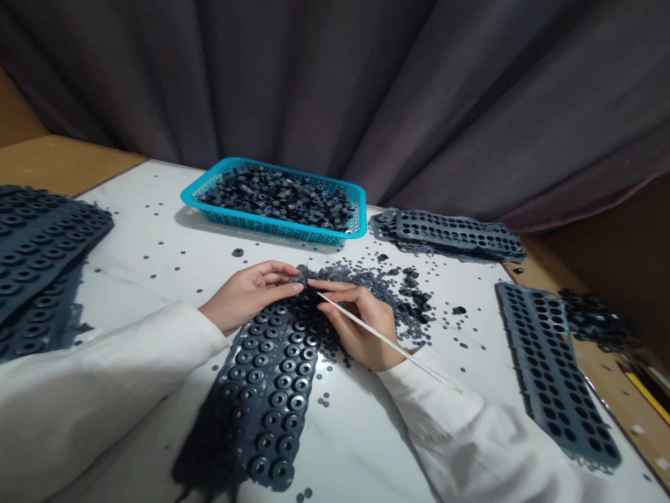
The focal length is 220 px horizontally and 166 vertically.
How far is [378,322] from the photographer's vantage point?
8.24 inches

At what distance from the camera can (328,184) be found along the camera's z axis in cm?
44.4

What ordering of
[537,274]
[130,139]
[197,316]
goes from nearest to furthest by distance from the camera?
[197,316] → [130,139] → [537,274]

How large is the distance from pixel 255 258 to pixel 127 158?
374 millimetres

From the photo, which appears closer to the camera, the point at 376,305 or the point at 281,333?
the point at 376,305

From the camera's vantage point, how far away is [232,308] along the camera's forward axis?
0.21 metres

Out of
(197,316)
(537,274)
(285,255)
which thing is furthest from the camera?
(537,274)

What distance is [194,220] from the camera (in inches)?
13.16

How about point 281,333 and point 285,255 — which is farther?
point 285,255

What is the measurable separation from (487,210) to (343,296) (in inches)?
20.08

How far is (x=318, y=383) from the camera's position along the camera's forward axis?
23.3 centimetres

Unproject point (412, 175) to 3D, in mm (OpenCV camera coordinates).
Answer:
(154, -202, 445)

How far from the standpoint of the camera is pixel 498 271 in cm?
47.5

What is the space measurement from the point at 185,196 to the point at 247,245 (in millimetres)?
123

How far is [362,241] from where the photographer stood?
41.7 centimetres

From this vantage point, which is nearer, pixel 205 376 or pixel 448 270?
pixel 205 376

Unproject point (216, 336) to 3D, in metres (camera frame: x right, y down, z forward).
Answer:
(-0.106, 0.100, 0.189)

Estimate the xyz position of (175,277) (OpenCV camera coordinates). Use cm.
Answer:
(-20.4, 4.4, 26.3)

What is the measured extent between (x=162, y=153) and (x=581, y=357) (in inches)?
33.67

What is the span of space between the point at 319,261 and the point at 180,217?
0.24m

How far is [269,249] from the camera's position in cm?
34.1

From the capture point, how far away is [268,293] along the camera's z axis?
222 mm

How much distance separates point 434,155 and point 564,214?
0.35 metres
